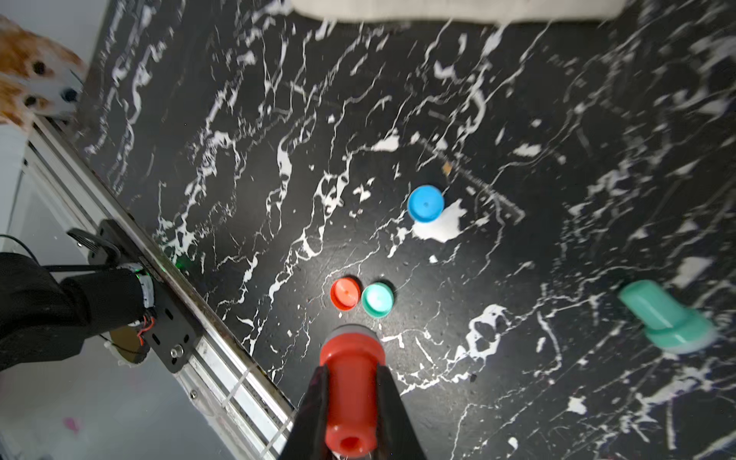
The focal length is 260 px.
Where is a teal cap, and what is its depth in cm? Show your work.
Location: (377, 300)
Opposite edges: (363, 307), (392, 293)
Size in pixels = sqrt((392 - 363)**2 + (307 - 293)**2) = 32 px
Actual size ~ 2.8 cm
Depth = focal length * actual size / size in pixels = 260 * 2.8 / 32 = 22.8 cm
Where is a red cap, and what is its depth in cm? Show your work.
Location: (345, 293)
Opposite edges: (330, 293), (361, 293)
Size in pixels = 361 - 330 = 31 px
Actual size ~ 2.9 cm
Depth = focal length * actual size / size in pixels = 260 * 2.9 / 31 = 24.3 cm
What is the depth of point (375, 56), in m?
0.208
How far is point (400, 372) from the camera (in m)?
0.217
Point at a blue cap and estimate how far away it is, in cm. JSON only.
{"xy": [426, 203], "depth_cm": 19.8}
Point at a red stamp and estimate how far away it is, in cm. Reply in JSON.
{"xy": [350, 358], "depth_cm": 8.7}
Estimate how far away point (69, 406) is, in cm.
39.2
